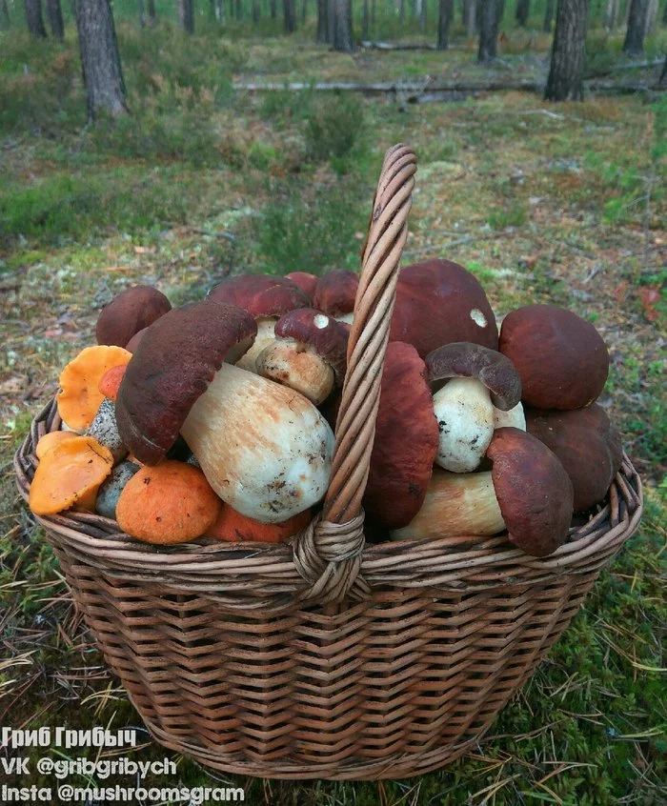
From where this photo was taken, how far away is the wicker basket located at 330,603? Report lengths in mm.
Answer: about 512 mm
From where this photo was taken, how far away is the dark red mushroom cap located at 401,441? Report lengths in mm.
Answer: about 536 mm
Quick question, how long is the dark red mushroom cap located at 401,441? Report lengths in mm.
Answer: about 115 mm
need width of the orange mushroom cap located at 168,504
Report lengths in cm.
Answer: about 6.3 cm
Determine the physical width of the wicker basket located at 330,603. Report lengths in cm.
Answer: about 38.6 cm
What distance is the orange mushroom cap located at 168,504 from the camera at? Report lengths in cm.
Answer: about 52.1 cm
